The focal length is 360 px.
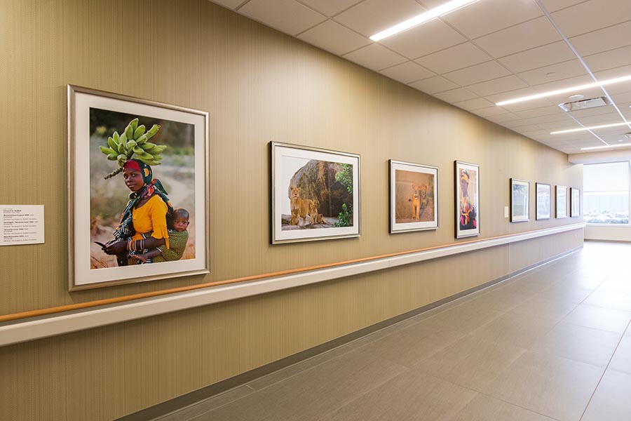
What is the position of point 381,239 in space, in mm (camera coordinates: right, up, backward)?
(817, -363, -4488)

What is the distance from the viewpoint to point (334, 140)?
3908mm

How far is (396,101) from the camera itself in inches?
187

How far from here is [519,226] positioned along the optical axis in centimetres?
800

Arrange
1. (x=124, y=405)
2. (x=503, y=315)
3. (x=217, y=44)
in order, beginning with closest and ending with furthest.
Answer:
(x=124, y=405) → (x=217, y=44) → (x=503, y=315)

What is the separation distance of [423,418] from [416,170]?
3234 mm

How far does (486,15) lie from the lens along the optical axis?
306 cm

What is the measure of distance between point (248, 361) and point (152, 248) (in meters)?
1.33

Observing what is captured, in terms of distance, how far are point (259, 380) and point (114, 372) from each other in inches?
47.7

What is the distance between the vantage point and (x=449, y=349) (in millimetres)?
3861

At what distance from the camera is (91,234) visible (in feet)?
7.52

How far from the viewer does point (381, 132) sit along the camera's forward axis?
451 cm

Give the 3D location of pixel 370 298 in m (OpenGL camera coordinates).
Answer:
(0.66, -1.06, -4.34)

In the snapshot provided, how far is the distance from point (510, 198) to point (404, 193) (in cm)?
406

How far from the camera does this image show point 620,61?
404 cm

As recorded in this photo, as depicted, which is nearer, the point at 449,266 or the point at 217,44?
the point at 217,44

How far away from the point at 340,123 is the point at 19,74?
275 centimetres

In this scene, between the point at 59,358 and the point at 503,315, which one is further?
the point at 503,315

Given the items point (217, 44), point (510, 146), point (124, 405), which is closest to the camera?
point (124, 405)

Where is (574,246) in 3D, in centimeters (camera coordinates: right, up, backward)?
(851, -119, -1182)

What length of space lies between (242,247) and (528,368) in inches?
114

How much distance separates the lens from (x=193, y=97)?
9.16 feet

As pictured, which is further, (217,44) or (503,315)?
(503,315)
